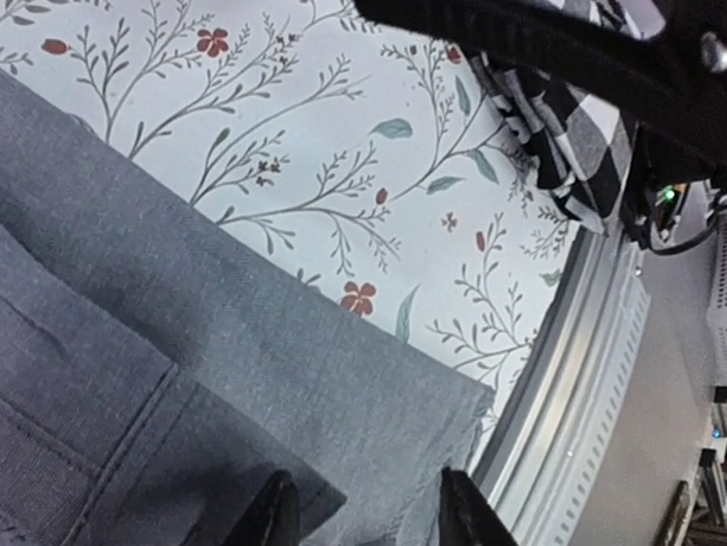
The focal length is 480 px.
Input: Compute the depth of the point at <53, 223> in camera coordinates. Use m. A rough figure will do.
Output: The point at <53, 223> sits about 0.12 m away.
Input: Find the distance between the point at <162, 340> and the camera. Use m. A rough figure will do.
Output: Approximately 0.14 m.
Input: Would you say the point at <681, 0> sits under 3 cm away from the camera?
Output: no
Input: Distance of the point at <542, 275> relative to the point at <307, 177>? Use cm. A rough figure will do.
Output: I'd say 17 cm.
